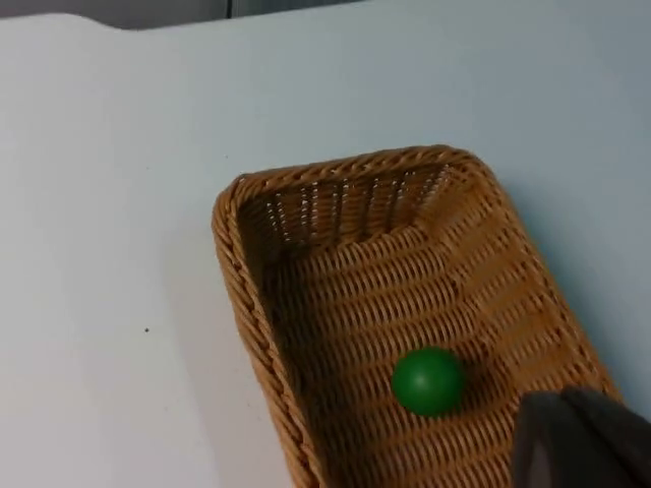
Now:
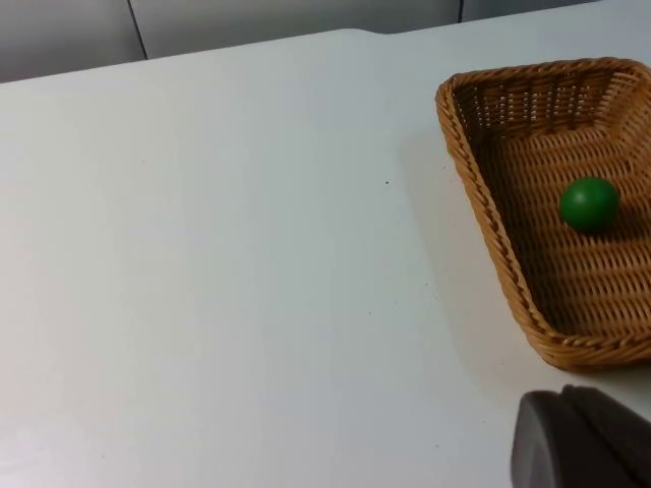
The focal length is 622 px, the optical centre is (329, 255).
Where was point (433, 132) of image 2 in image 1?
[210, 233]
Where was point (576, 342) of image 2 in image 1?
out of view
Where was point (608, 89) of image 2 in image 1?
[434, 185]
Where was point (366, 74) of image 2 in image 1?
[102, 117]
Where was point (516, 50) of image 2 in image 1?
[311, 81]
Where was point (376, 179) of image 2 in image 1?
[128, 331]
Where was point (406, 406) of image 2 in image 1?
out of view
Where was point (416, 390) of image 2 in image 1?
out of view
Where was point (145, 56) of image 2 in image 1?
out of view
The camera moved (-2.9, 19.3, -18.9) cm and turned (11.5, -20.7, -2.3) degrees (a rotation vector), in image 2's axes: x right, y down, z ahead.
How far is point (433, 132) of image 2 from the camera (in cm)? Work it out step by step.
Match in image 1: (210, 233)
Lens distortion: small
Without the rotation = (210, 233) rotated by (-11.5, 20.7, 2.3) degrees = (436, 360)
Shift in y = 360 - 132 = 228 px
Pixels from centre = 360 - 255 = 105 px
Depth = (focal length * move down - pixels from centre * move ahead) / shift = (622 * 19.3 - 105 * (-18.9)) / 228 = (12004.6 - (-1984.5)) / 228 = 13989.1 / 228 = 61.4 cm
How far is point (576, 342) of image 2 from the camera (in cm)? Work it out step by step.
Match in image 1: out of view, so can't triangulate
Estimated depth ≈ 40.0 cm
